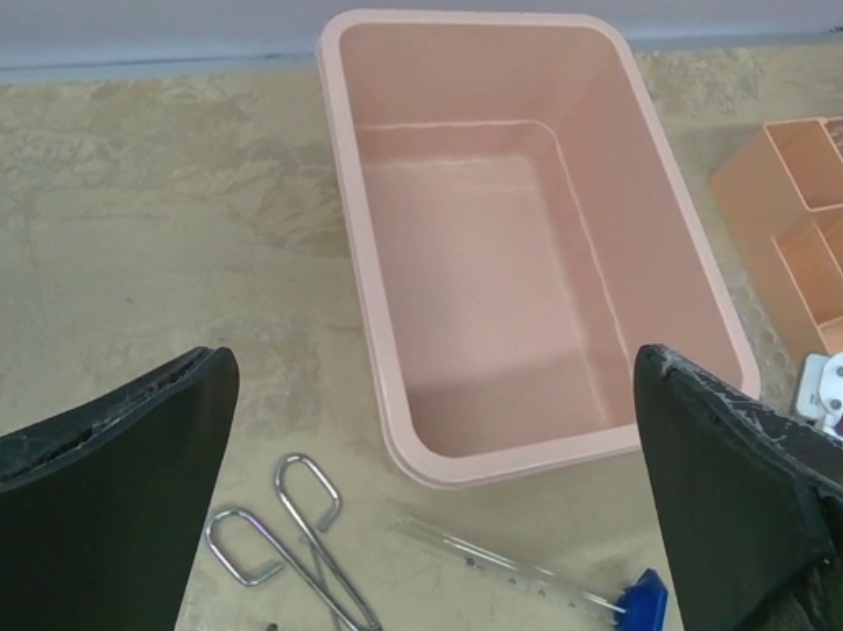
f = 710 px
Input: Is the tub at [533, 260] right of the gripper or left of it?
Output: right
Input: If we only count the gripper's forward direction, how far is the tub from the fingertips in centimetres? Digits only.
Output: 28.5
